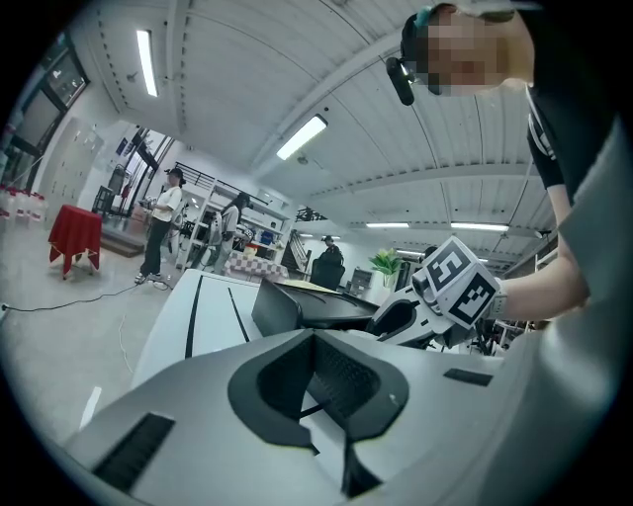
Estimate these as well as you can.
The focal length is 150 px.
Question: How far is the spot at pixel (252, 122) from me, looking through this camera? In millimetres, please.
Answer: 1924

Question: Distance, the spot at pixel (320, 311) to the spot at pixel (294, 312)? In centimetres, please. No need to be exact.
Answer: 5

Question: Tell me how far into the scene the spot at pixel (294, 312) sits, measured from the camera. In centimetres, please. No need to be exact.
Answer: 17

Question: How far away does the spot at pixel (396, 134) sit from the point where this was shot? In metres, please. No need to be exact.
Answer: 1.61

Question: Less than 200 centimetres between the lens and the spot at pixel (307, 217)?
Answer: No

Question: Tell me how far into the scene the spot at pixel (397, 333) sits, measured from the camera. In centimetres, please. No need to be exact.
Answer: 19

